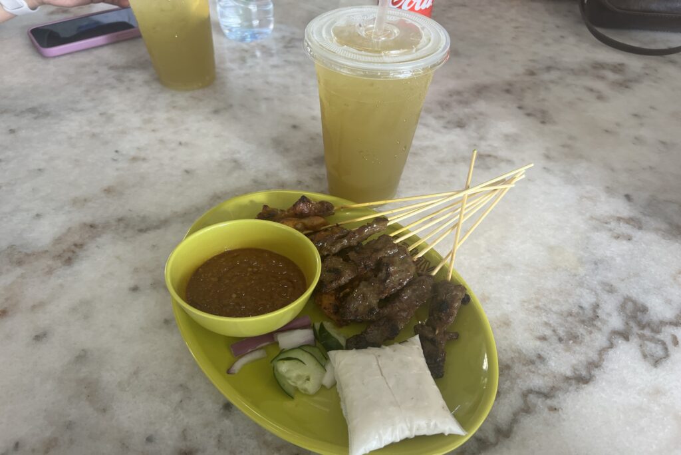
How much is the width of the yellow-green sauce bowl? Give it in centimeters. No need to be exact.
roughly 9 centimeters
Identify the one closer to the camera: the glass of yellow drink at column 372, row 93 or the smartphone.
the glass of yellow drink
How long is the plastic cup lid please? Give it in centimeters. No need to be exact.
roughly 9 centimeters
